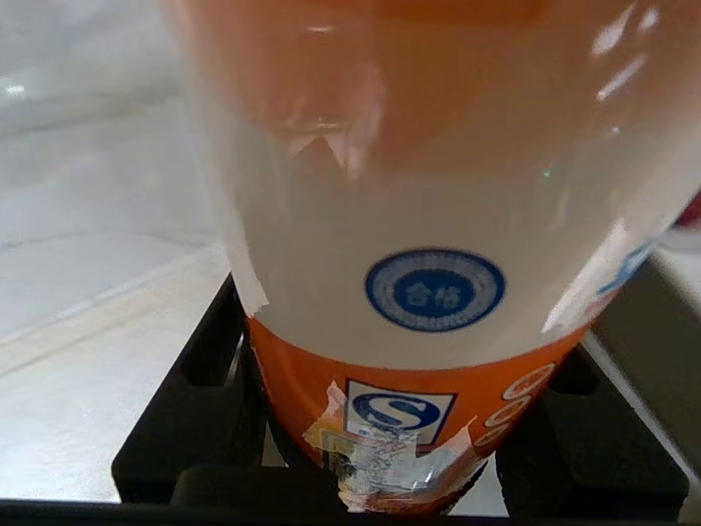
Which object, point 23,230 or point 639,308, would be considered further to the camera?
point 639,308

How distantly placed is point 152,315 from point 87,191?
0.692ft

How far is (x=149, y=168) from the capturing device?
1.400ft

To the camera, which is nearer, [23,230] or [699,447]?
[23,230]

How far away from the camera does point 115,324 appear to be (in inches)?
22.67

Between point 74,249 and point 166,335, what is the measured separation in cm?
15.2

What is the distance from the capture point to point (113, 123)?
37.8 centimetres

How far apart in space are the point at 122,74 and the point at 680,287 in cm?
58.1

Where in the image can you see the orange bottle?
(430, 220)

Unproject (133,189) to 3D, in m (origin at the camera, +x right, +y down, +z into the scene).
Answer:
(-0.203, -0.069, 0.437)

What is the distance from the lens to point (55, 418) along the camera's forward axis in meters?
0.526

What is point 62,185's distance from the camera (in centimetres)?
40.0

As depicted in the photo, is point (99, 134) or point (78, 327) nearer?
point (99, 134)

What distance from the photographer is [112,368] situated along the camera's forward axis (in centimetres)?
55.1

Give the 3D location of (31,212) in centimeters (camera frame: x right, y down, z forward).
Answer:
(-28.3, -4.5, 40.7)

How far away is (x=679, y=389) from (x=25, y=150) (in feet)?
2.347

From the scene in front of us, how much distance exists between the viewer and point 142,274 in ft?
1.781

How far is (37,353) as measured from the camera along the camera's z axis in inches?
22.02
